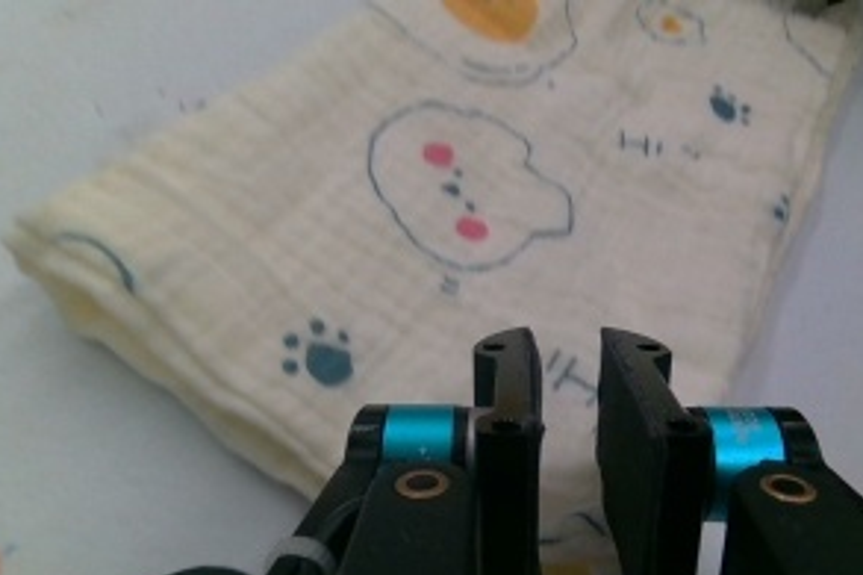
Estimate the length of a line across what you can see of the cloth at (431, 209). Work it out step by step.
Real span ≈ 15.5 cm
Edge pixels: (162, 133), (760, 303)
Span in pixels = √((760 − 162)² + (303 − 133)²) = 622 px
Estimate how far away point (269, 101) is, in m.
0.163
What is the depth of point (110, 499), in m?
0.111
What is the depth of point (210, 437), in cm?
12.1
